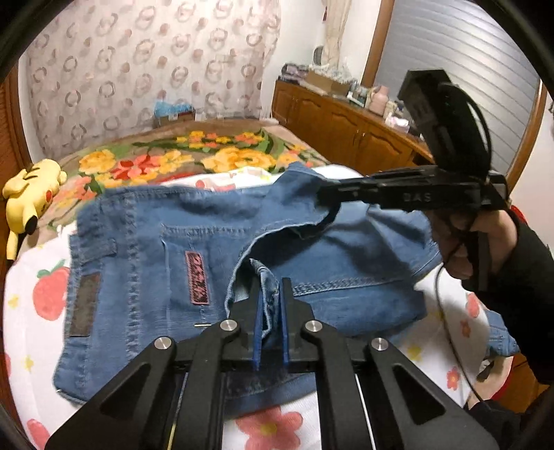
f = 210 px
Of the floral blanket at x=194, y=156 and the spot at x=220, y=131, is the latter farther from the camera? Yes
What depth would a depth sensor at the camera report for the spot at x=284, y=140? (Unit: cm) I'd estimate 104.8 centimeters.
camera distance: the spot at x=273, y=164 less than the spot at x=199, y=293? No
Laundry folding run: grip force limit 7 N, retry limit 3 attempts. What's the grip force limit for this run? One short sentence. The grip force limit is 7 N.
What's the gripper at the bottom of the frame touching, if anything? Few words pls blue denim fabric
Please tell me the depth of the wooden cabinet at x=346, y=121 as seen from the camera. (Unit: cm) It's roughly 124.6 centimeters from the lens.
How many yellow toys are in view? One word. One
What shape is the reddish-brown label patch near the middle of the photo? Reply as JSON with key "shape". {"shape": "rectangle"}
